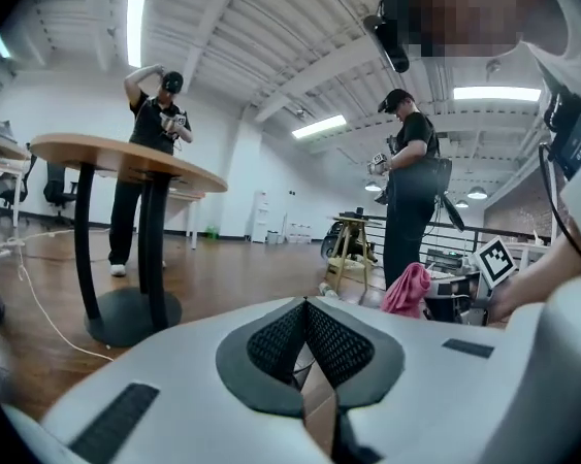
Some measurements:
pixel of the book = Not in the image
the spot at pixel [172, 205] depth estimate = 2.5 m
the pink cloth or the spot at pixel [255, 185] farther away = The spot at pixel [255, 185]
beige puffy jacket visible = No
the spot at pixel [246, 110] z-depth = 2.8 m
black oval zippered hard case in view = No
